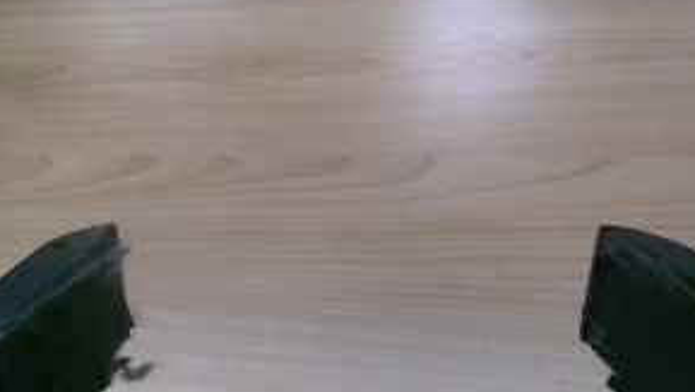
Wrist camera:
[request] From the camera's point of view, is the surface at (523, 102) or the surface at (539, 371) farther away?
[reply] the surface at (523, 102)
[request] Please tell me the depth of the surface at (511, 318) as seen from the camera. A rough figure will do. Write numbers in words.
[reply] seventeen centimetres
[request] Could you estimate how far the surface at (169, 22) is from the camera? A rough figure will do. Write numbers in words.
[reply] twenty-eight centimetres
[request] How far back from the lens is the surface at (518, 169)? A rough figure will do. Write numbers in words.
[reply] twenty-one centimetres
